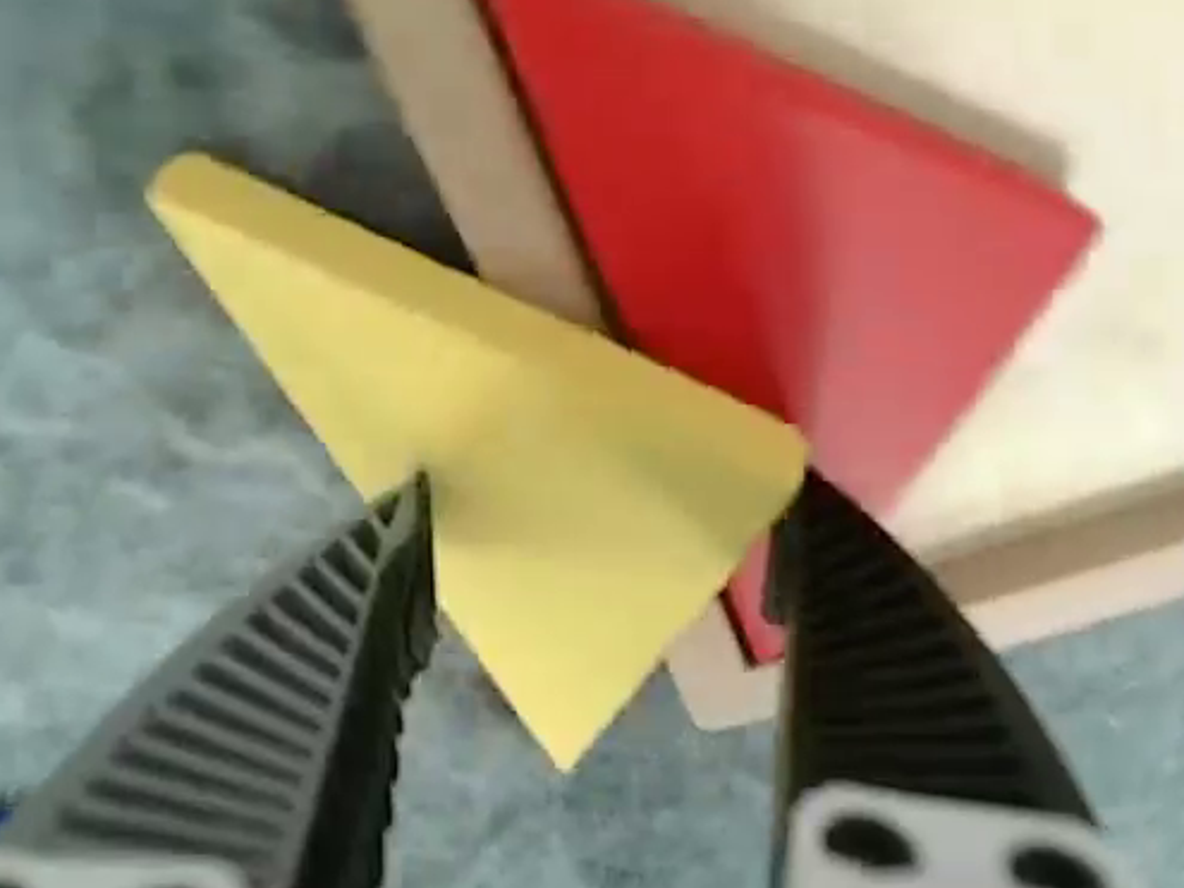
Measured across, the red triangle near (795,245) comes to 3.0 cm.
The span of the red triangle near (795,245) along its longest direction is 6.3 cm.
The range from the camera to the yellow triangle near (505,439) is 11.1 cm.
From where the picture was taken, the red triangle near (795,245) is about 10.7 cm away.
